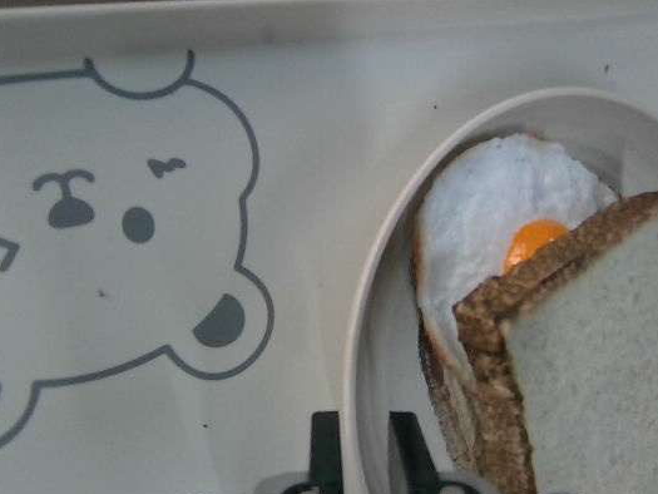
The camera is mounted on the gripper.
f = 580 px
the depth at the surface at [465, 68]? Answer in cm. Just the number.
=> 22.0
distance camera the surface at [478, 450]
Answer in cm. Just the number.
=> 17.8
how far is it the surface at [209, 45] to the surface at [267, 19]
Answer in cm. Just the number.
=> 2.1
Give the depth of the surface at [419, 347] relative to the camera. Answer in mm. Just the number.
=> 202
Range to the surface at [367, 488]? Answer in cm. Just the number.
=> 17.9
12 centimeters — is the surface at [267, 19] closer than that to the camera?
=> no
